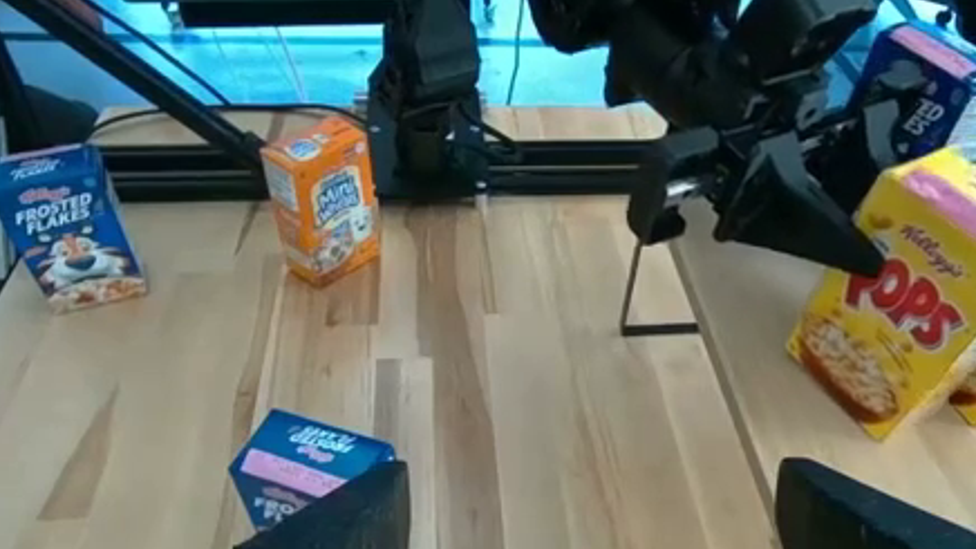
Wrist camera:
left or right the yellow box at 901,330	right
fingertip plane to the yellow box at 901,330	219mm
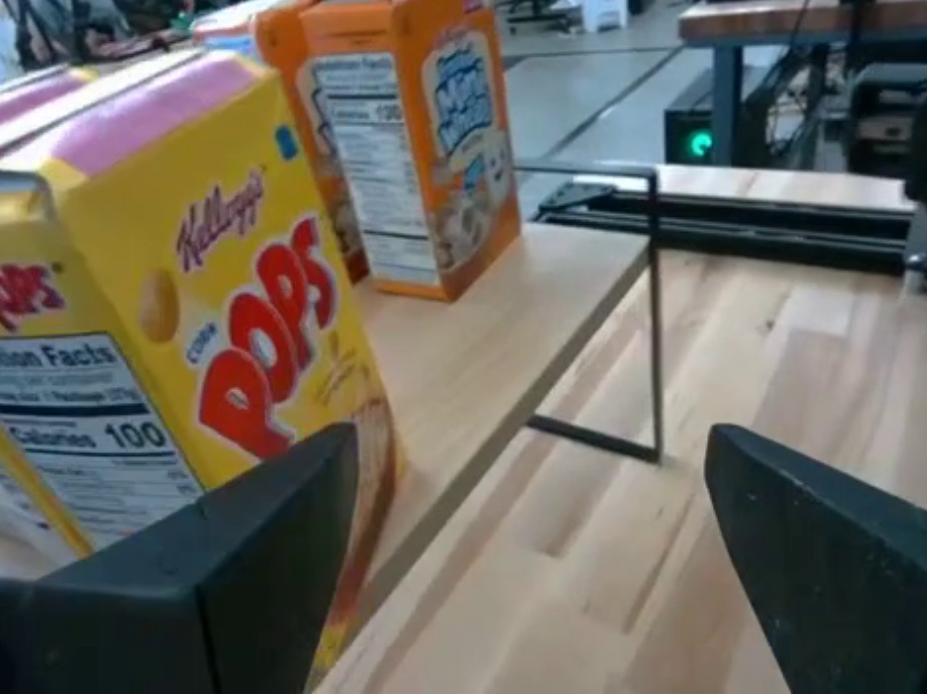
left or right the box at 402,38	left
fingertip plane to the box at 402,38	144mm
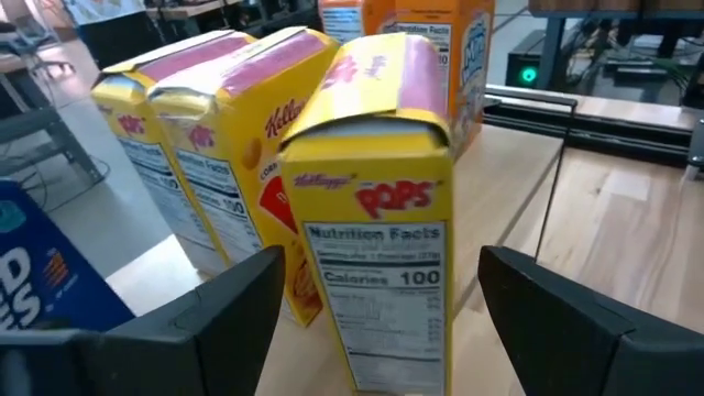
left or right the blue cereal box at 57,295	left
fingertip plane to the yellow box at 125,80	52mm
